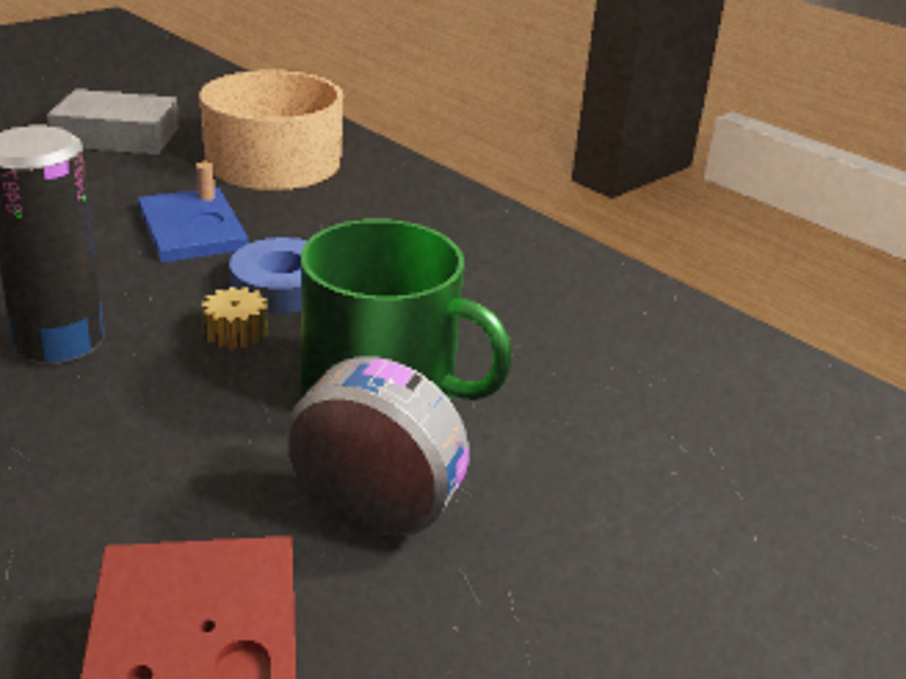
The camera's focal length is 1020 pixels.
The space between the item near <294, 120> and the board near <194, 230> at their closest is 2.7 cm.
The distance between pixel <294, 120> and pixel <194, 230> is 12.7 cm.
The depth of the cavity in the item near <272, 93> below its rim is 5.4 cm.
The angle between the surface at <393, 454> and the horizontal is 90°.
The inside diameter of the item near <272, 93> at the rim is 10.9 cm.
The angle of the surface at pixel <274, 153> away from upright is 2°.
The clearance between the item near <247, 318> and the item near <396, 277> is 4.0 cm.
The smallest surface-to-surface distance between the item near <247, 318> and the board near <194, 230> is 8.3 cm.
